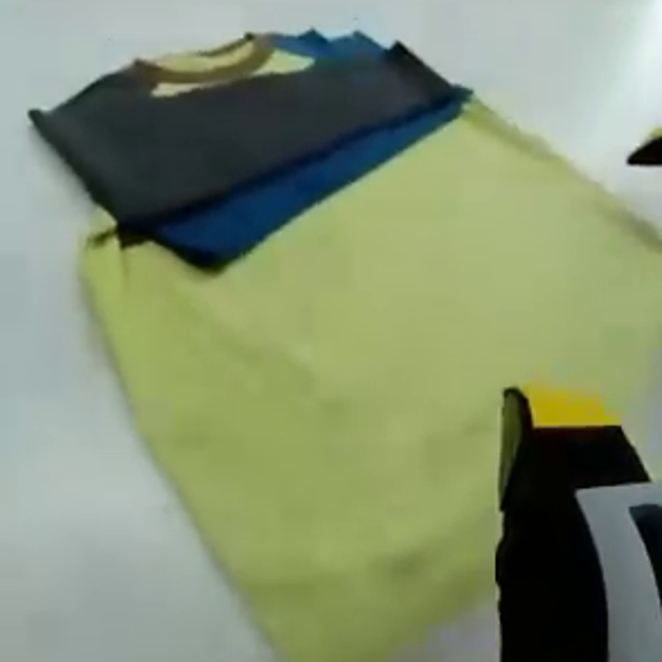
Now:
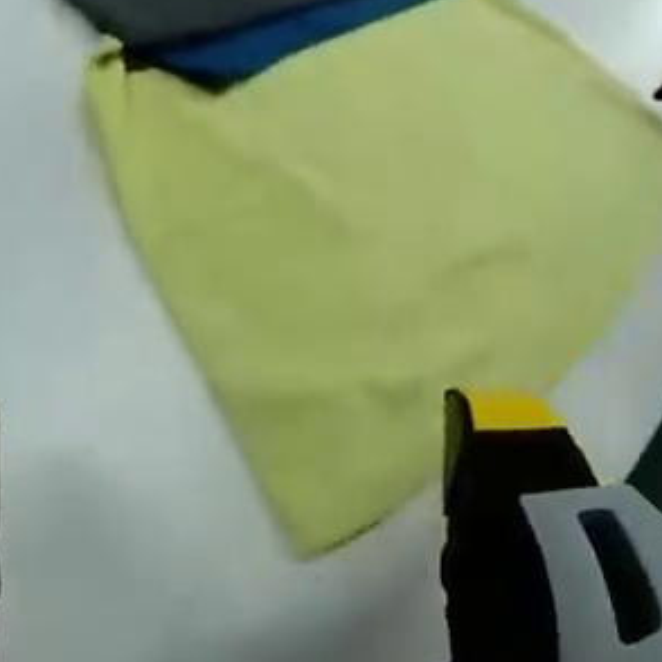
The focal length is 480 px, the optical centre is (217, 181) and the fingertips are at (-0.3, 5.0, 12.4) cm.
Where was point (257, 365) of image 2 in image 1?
[264, 545]
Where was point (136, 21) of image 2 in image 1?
[129, 189]
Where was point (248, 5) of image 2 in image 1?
[242, 164]
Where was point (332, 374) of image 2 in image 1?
[334, 548]
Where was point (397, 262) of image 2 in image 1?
[394, 436]
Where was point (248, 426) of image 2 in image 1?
[257, 597]
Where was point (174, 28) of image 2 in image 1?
[168, 199]
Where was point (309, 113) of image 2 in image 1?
[306, 289]
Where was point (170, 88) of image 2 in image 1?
[166, 266]
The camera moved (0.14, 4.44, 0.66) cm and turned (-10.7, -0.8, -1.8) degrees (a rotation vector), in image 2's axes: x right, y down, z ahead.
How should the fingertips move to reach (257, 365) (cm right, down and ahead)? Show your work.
In image 1: (264, 545)
Lens distortion: too large to triangulate
Estimated depth ~ 15.6 cm
Right of the camera ~ 1.4 cm
Down from the camera ~ 6.3 cm
Offset = (right, down, depth) - fingertips = (1.4, 6.3, 15.6) - (-0.3, 5.0, 12.4) = (1.7, 1.3, 3.2) cm
Would the fingertips close on that exact spot? no
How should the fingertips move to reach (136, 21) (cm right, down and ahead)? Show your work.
In image 1: (129, 189)
Lens distortion: too large to triangulate
Estimated depth ~ 26.7 cm
Right of the camera ~ -4.8 cm
Down from the camera ~ -9.4 cm
Offset = (right, down, depth) - fingertips = (-4.8, -9.4, 26.7) - (-0.3, 5.0, 12.4) = (-4.5, -14.4, 14.3) cm
Would the fingertips close on that exact spot? no
